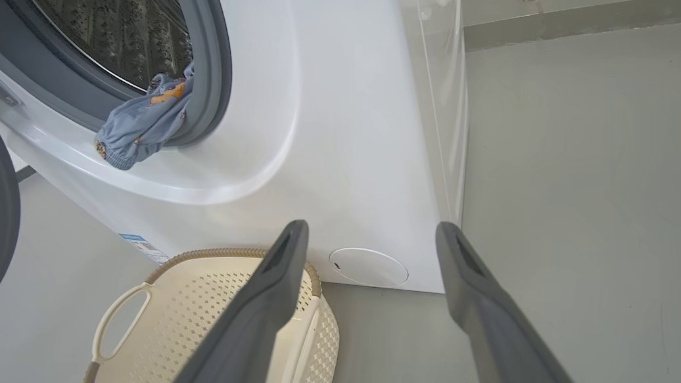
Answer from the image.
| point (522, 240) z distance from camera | 445 mm. |
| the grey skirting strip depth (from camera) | 635 mm. |
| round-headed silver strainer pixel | No round-headed silver strainer visible. |
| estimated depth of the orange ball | Not in the image. |
